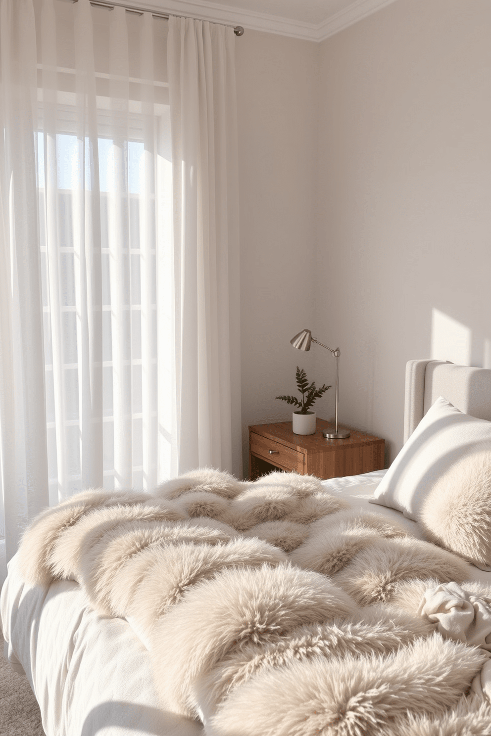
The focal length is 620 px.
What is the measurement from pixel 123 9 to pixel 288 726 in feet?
10.2

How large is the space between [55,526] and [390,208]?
225cm

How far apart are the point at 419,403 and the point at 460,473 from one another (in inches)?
35.5

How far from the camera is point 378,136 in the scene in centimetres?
318

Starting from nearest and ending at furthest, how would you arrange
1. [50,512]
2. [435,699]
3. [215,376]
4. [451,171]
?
[435,699] → [50,512] → [451,171] → [215,376]

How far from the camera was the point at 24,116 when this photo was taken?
276 centimetres

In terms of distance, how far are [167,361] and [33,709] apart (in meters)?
1.69

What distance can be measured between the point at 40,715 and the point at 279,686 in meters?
1.50

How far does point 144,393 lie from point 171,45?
5.77 feet

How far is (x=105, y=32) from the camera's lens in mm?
3016

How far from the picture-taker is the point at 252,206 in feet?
11.6

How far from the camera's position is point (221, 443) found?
3.34m

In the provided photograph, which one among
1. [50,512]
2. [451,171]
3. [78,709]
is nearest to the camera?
[78,709]

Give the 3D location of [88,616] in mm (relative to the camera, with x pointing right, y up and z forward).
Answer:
(-384, -609, 1512)

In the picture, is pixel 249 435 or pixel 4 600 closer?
pixel 4 600

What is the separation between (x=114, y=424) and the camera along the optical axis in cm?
309

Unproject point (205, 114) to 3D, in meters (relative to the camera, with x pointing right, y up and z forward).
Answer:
(-0.21, 1.31, 3.17)

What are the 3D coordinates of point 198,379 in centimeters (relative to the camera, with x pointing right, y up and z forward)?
(-25, -6, 325)

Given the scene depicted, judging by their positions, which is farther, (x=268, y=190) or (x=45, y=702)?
(x=268, y=190)

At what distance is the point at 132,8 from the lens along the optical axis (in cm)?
304

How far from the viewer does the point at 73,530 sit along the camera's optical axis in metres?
1.77

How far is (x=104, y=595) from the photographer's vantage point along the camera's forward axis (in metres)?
1.50

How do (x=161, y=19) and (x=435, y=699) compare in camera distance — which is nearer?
(x=435, y=699)
